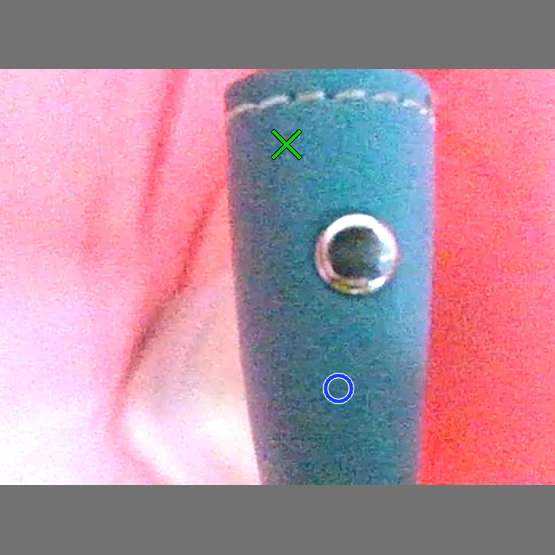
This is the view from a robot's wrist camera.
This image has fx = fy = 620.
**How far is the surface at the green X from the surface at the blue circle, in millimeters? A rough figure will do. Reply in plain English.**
Estimated: 21 mm.

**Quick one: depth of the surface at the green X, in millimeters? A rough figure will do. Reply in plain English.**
54 mm, roughly.

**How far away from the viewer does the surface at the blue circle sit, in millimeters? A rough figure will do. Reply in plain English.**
Maybe 53 mm.

